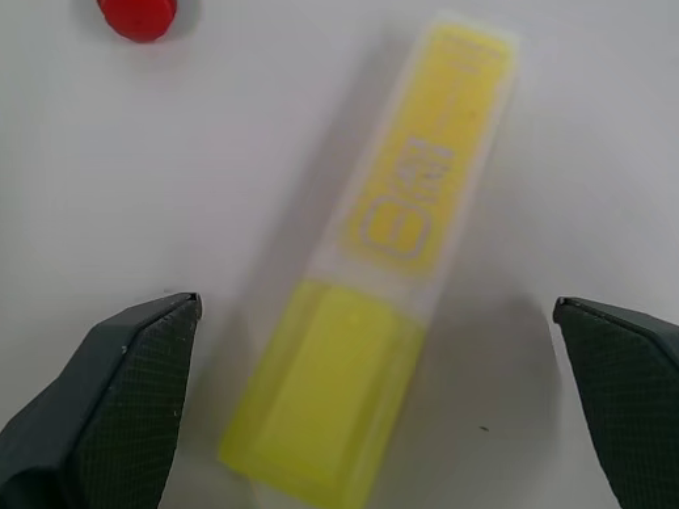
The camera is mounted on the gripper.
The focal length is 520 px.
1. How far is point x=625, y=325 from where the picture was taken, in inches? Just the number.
3.2
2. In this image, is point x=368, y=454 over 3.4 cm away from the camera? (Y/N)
Y
